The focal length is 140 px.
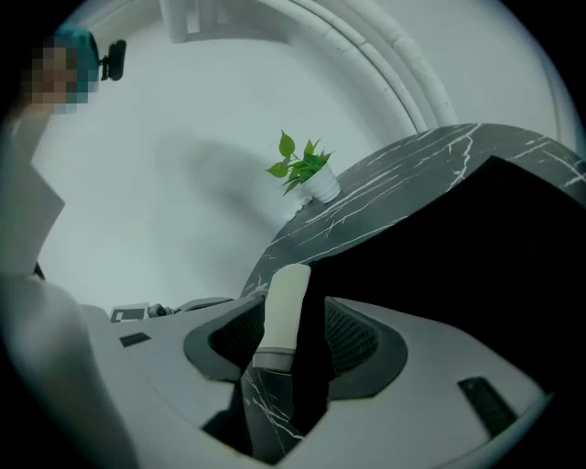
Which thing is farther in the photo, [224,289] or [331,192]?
[224,289]

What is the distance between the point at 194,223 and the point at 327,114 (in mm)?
804

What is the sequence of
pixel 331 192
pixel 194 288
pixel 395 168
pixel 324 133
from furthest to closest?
1. pixel 324 133
2. pixel 194 288
3. pixel 331 192
4. pixel 395 168

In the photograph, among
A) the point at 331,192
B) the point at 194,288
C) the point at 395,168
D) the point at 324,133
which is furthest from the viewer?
the point at 324,133

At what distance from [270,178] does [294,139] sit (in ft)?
0.70

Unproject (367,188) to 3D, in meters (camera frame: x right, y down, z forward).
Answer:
(0.180, -0.109, 0.308)

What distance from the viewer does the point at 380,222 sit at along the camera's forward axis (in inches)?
8.04

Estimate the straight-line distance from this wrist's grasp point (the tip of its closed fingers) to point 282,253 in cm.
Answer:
29.4

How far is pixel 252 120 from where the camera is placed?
0.48 meters

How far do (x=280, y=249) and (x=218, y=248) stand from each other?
263 millimetres

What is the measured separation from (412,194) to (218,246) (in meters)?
0.60

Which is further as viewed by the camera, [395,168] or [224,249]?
[224,249]

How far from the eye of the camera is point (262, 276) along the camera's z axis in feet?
1.27

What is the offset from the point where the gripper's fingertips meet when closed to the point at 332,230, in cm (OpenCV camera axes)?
(9.1, -5.8, 18.7)

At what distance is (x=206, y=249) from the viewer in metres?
0.48

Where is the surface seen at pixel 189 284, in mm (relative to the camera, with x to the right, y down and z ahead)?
(-424, 209, 465)

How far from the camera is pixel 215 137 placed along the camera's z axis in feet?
1.45

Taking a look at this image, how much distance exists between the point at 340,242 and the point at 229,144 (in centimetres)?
54.8

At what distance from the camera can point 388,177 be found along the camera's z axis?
27.0cm

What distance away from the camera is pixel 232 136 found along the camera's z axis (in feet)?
1.52

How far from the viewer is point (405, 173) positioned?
232mm

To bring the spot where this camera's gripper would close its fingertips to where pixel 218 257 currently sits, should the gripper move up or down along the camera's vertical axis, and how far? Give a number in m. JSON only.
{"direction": "down", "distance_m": 0.046}

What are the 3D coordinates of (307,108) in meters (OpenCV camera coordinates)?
(0.065, -0.607, 0.542)

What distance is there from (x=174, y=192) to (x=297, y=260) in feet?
1.70

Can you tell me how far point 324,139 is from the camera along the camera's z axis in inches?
23.34

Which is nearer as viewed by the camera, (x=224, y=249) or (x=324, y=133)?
(x=224, y=249)

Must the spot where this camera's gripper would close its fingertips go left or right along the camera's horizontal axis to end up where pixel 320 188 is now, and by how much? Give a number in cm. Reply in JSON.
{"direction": "right", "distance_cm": 8.3}
